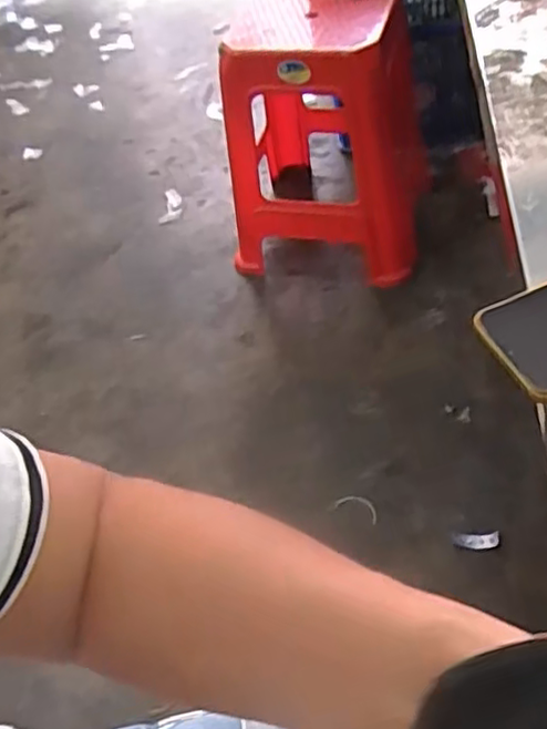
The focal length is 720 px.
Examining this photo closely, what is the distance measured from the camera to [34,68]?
98.09 inches

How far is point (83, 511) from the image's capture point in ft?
0.993

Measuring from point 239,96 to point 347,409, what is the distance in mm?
601

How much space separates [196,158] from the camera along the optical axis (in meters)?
1.958

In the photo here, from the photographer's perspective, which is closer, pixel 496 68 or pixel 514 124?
pixel 514 124

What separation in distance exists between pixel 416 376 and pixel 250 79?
604 mm

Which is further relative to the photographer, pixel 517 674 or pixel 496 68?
pixel 496 68

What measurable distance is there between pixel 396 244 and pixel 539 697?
4.674 ft

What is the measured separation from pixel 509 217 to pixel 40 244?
1535 millimetres

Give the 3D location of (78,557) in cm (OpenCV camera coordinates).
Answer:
(-7.9, 7.9, 30.3)

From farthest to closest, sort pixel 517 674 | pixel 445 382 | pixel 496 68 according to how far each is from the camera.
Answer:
pixel 445 382 → pixel 496 68 → pixel 517 674

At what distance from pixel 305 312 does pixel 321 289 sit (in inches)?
3.05

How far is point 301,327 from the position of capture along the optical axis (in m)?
1.494

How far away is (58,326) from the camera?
1.610m

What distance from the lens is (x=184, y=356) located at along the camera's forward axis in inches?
58.64

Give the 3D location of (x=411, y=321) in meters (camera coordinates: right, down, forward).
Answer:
(0.279, -0.087, 1.420)

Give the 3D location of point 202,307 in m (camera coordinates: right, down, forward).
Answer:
(-0.152, -0.126, 1.576)

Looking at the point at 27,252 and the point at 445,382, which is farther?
the point at 27,252

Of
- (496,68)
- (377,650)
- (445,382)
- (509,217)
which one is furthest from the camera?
(445,382)

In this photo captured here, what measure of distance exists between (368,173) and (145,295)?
650mm

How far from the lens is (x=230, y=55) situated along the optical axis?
1.221 metres

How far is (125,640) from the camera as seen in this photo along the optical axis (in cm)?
28.4

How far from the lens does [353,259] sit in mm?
1524
